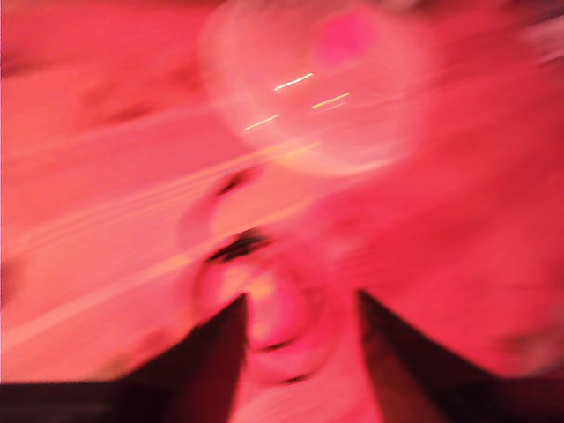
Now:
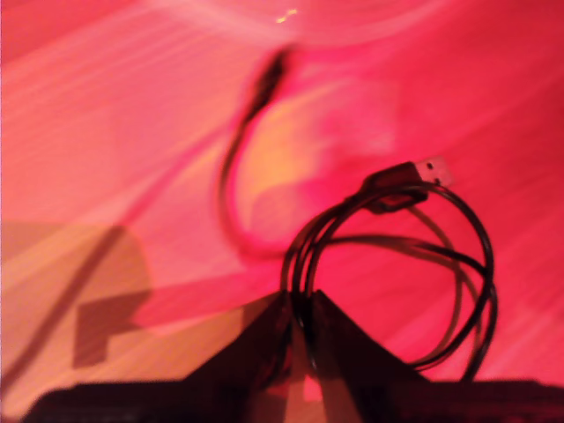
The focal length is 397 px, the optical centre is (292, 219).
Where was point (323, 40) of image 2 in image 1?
[382, 164]
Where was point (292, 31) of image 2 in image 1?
[370, 158]
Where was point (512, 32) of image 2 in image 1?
[467, 173]
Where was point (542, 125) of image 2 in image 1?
[484, 219]
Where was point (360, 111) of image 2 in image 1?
[397, 197]
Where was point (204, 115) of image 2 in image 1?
[329, 187]
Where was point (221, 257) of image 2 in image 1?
[333, 252]
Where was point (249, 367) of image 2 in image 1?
on the gripper
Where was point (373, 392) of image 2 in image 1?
on the gripper
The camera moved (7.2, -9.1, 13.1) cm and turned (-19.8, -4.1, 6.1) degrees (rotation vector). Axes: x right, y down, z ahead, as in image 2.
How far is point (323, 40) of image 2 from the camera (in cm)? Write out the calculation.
Match in image 1: (382, 164)
Lens distortion: small
Without the rotation = (382, 164) rotated by (19.8, 4.1, -6.1) degrees = (411, -5)
Disparity in x = 411 − 323 = 88 px
Pixels from centre = 411 − 292 = 119 px
Depth = (focal length × move right − pixels from centre × move ahead) ÷ disparity = (397 × 7.2 − 119 × 13.1) ÷ 88 = (2858.4 − 1558.9) ÷ 88 = 1299.5 ÷ 88 = 14.8 cm
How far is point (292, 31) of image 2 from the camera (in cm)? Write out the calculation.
Match in image 1: (370, 158)
Lens distortion: small
Without the rotation = (370, 158) rotated by (19.8, 4.1, -6.1) degrees = (396, -11)
Disparity in x = 396 − 292 = 104 px
Pixels from centre = 396 − 292 = 104 px
Depth = (focal length × move right − pixels from centre × move ahead) ÷ disparity = (397 × 7.2 − 104 × 13.1) ÷ 104 = (2858.4 − 1362.4) ÷ 104 = 1496 ÷ 104 = 14.4 cm
